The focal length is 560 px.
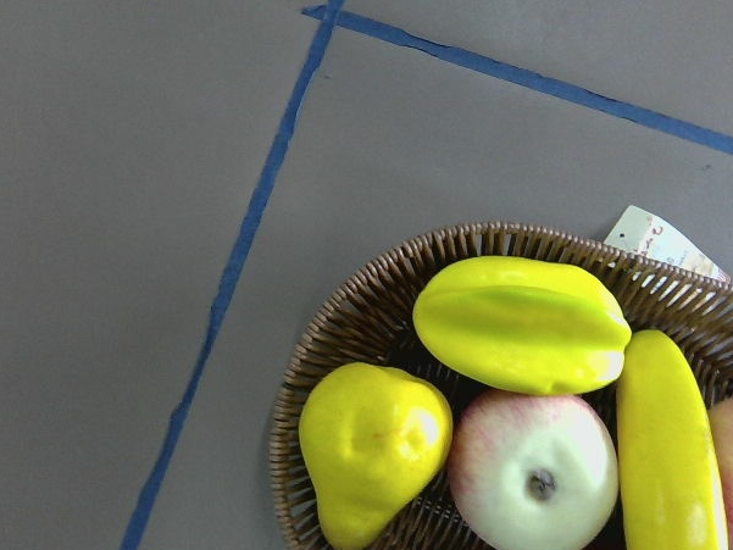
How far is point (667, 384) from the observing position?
0.259m

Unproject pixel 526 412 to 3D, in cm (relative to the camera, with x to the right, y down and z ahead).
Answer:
(7.2, 6.2, 25.2)

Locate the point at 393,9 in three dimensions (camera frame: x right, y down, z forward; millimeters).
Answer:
(16, -162, 343)

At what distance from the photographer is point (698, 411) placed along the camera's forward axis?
25.1 cm

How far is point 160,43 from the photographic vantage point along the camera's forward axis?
0.347 m

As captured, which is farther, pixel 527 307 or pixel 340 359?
pixel 340 359

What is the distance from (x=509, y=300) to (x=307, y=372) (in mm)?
108

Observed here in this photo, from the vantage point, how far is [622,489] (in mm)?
246

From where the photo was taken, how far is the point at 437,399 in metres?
0.262

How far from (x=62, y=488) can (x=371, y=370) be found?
0.208 meters

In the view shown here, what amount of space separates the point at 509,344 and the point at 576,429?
1.82 inches

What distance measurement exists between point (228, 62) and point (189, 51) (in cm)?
2.5

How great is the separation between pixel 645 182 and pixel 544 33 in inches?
4.25

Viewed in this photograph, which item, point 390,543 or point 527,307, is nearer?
point 527,307

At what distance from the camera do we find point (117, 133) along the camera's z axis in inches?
13.54

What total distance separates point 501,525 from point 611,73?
0.859 ft

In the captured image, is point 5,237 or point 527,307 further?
point 5,237

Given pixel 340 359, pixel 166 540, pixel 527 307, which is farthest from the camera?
pixel 166 540

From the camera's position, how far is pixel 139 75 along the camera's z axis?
0.346 metres

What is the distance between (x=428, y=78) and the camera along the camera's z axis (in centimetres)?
33.9

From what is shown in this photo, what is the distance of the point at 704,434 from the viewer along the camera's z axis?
0.243 meters

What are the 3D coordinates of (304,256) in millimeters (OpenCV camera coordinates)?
(-37, -11, 335)

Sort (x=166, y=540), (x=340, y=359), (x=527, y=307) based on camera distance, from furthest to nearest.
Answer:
1. (x=166, y=540)
2. (x=340, y=359)
3. (x=527, y=307)
